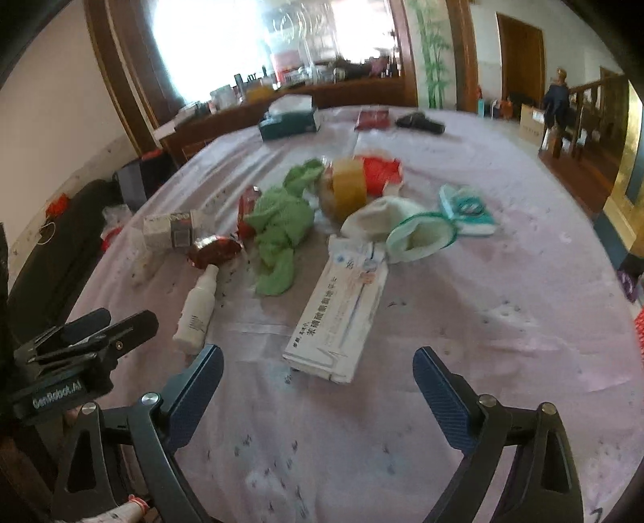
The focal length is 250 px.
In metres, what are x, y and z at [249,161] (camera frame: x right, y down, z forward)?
(-0.147, -0.254, 0.482)

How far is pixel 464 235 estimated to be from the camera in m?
0.222

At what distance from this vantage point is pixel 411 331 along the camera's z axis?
0.175m

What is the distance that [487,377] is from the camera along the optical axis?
0.437ft

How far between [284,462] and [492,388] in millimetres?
151

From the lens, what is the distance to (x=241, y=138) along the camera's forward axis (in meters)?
0.650

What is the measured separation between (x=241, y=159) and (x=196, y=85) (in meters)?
1.015

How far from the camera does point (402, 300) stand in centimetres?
19.4

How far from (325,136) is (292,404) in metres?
0.524

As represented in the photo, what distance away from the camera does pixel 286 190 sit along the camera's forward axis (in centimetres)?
25.8

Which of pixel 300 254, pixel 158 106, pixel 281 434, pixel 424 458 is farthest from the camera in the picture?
pixel 158 106

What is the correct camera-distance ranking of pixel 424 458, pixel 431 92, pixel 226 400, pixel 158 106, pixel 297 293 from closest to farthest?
pixel 424 458 < pixel 226 400 < pixel 297 293 < pixel 431 92 < pixel 158 106

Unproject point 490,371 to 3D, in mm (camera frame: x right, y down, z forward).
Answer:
(124, 67, 135)

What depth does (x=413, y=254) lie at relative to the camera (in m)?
0.185

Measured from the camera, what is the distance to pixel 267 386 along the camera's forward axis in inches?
6.70

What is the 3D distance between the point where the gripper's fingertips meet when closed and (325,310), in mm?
71

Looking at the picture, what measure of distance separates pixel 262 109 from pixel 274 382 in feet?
3.238

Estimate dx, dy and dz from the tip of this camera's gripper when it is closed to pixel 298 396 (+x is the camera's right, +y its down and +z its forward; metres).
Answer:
(-0.015, 0.047, 0.032)

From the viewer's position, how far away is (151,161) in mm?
984

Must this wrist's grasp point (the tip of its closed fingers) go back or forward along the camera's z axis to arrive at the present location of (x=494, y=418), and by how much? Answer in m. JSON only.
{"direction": "back", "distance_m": 0.076}

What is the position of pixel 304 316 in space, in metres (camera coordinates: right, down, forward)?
(-0.010, 0.031, 0.197)

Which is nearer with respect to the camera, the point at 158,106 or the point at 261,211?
the point at 261,211

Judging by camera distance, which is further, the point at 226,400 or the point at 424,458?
the point at 226,400

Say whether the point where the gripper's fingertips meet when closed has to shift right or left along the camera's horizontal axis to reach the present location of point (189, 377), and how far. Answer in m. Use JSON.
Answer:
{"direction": "left", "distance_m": 0.049}

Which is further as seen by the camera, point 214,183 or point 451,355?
point 214,183

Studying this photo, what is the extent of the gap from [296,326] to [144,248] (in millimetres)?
250

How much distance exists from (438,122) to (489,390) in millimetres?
524
